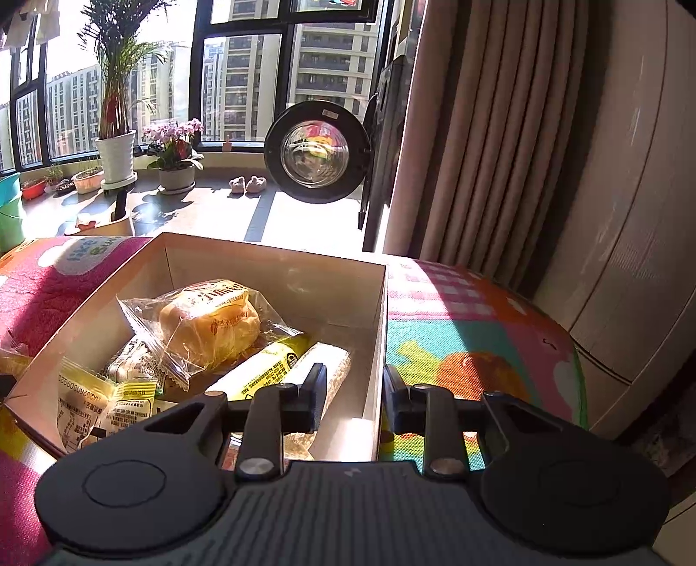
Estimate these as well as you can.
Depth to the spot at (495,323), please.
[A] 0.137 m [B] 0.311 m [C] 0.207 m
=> B
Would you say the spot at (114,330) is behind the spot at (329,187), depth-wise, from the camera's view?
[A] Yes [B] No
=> B
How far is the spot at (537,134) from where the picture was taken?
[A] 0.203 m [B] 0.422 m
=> B
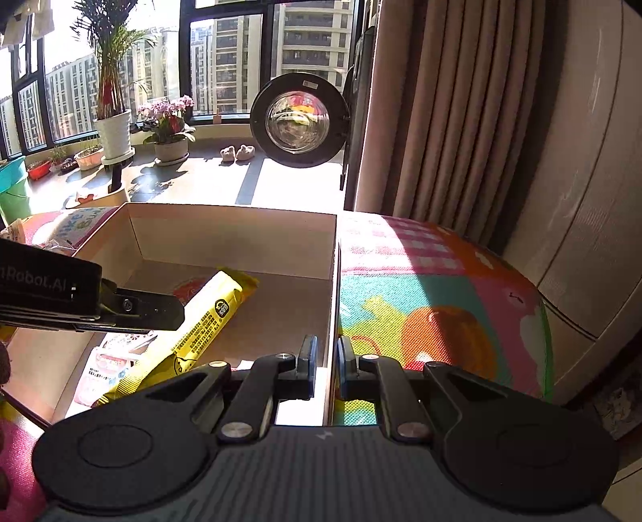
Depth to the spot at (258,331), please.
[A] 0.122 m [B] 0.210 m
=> B
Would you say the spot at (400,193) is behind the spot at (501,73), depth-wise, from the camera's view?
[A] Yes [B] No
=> A
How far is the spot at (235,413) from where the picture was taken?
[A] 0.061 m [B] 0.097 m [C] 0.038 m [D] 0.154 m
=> A
